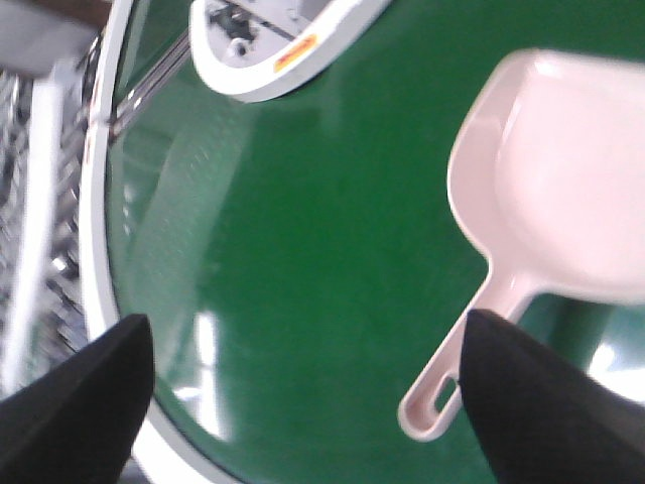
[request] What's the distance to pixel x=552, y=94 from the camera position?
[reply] 38.6 cm
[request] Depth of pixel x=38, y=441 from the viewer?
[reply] 6.9 cm
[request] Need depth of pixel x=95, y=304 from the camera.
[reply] 99.2 cm
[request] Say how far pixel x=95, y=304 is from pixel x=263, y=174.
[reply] 52.5 cm
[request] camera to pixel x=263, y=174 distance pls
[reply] 68.4 cm
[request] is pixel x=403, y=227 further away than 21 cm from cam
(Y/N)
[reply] Y
